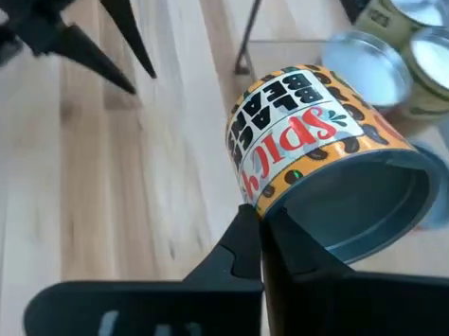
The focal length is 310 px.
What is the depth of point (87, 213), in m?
0.277
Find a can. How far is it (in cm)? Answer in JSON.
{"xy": [328, 166], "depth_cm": 8.8}
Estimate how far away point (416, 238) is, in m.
0.279
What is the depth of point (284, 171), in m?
0.094
